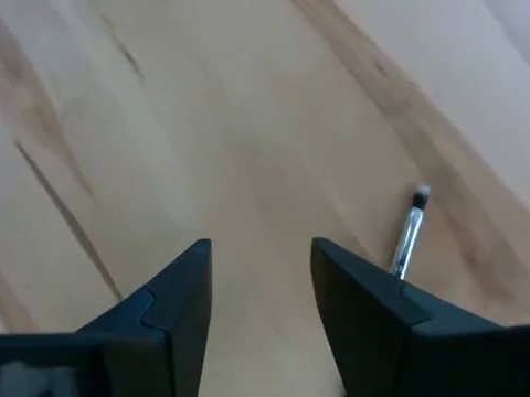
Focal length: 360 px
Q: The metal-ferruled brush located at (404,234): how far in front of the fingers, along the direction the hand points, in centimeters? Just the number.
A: 2.4
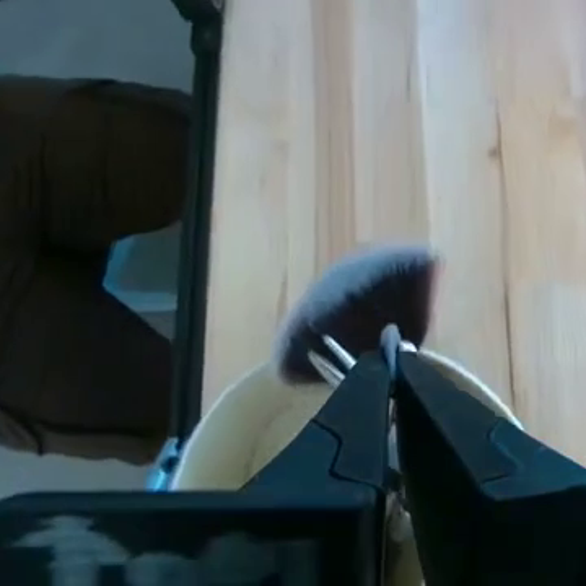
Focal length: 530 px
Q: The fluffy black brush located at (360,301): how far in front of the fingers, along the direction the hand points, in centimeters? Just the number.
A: 7.7
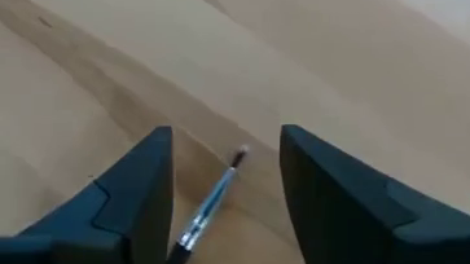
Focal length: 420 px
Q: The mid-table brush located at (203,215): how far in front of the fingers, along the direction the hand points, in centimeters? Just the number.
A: 2.1
